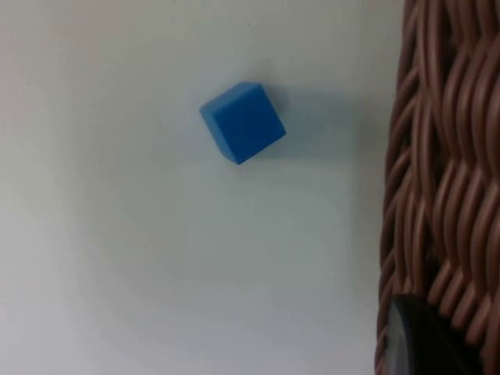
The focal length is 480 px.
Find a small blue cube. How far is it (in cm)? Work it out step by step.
Position in the image: (243, 122)
Endpoints: (225, 92), (260, 151)
Size in the image = √((260 - 225)² + (151 - 92)²) = 69 px
Real size ≈ 3.7 cm
Distance from the camera = focal length · real size / size in the image = 480 · 3.7 / 69 = 25.7 cm
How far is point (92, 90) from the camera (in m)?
0.237
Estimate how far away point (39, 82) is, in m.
0.229
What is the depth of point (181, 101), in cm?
25.2
